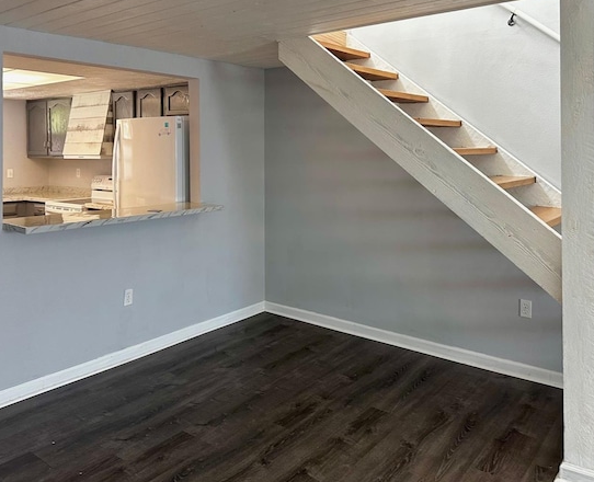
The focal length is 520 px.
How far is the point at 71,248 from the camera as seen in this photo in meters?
3.41

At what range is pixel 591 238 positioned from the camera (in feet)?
7.43

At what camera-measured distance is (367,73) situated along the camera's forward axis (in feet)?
11.5

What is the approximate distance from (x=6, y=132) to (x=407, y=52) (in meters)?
4.91

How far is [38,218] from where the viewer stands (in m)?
3.22

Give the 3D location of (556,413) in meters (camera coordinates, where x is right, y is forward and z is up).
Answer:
(1.50, 3.01, -1.00)

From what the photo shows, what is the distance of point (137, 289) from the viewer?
3852mm

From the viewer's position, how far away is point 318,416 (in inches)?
118

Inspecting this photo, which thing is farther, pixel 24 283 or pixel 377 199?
pixel 377 199

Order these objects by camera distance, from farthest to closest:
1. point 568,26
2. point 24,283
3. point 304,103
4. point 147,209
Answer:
point 304,103 → point 147,209 → point 24,283 → point 568,26

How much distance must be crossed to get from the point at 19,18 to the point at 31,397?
2.21 m

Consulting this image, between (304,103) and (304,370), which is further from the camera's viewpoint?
(304,103)

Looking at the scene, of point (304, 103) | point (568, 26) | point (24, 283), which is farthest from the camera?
point (304, 103)

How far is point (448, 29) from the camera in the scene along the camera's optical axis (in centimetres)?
364

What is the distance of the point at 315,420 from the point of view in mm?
2961

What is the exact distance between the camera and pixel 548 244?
8.05 feet

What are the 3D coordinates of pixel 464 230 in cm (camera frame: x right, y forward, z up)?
(118, 368, 7)

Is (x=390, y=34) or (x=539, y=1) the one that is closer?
(x=539, y=1)

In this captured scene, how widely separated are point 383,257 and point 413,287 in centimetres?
34

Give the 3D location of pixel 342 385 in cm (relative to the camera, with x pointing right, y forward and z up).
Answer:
(30, 342, -94)

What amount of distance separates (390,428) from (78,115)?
4.65m

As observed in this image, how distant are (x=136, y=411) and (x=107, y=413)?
16cm

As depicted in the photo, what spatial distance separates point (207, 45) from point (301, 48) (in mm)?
724
